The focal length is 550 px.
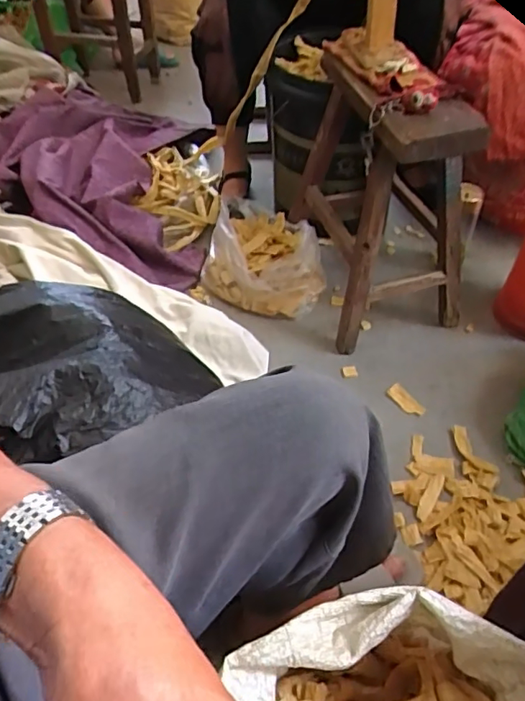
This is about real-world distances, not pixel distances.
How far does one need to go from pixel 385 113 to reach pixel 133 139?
2.901 ft

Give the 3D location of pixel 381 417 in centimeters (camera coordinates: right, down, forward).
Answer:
(21.1, 11.8, 97.4)

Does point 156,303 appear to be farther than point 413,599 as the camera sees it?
Yes

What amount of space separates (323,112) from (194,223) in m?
0.399

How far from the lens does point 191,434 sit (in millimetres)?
367

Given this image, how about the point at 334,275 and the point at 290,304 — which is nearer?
the point at 290,304

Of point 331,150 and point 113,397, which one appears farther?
point 331,150

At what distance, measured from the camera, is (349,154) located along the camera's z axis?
1224 millimetres

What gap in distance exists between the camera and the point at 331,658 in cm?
36.1

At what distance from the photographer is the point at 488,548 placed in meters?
0.770

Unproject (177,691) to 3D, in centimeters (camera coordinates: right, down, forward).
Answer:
(-2.9, 11.4, 18.4)

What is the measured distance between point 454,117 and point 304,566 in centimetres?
70.0

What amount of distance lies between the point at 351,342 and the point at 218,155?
784 millimetres

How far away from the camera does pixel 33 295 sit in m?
0.761

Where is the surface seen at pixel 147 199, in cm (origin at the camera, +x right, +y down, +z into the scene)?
(-28.1, -36.7, 133.8)

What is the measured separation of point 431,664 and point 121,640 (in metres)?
0.374

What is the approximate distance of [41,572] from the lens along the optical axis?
20.1 cm

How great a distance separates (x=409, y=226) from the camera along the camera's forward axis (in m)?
1.415

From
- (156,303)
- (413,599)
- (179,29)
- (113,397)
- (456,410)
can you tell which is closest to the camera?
(413,599)

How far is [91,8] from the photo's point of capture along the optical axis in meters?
2.263

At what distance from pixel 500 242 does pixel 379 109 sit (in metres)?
0.710

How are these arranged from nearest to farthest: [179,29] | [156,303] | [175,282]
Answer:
[156,303], [175,282], [179,29]

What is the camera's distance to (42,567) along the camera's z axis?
0.664 ft
